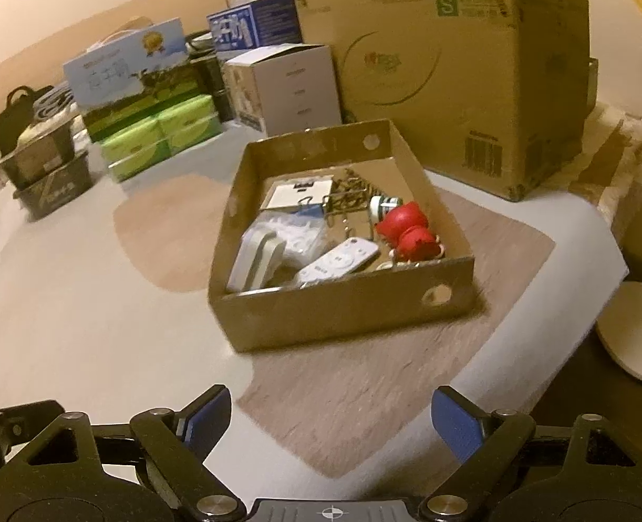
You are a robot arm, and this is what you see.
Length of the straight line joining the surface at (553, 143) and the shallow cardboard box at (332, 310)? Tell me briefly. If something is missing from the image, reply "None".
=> Around 15.3 inches.
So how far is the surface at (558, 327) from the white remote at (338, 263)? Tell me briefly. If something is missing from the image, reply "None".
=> Estimated: 8.9 inches.
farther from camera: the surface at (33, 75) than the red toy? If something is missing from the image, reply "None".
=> Yes.
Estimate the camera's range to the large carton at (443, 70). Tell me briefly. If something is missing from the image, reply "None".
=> Estimated at 16.4 inches.
